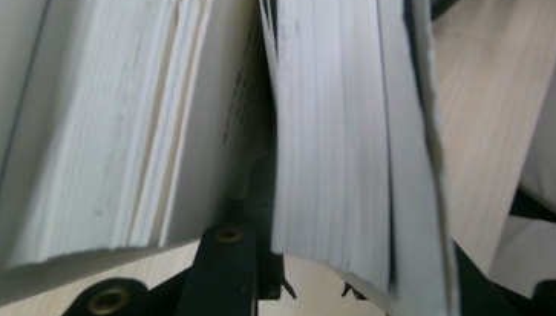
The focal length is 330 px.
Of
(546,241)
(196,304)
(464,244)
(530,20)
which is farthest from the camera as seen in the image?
(546,241)

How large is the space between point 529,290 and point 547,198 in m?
0.106

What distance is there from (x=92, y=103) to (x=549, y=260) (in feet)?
1.237

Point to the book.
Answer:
[333, 131]

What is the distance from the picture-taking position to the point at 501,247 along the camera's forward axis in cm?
32.1

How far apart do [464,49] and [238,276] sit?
0.852 feet

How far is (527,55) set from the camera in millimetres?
243

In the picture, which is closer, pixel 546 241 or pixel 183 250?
pixel 183 250

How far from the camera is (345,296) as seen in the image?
0.758 ft

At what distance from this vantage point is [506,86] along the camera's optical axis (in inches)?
9.51

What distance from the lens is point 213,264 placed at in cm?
6.7

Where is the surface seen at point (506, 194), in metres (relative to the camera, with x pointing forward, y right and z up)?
(0.229, 0.158, -0.025)

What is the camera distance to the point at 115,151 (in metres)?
0.063

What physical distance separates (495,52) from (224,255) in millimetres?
266

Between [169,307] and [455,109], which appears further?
[455,109]

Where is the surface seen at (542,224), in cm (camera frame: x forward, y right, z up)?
(33.3, 26.6, -6.7)

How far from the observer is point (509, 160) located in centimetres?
23.3

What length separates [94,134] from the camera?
6.3 cm
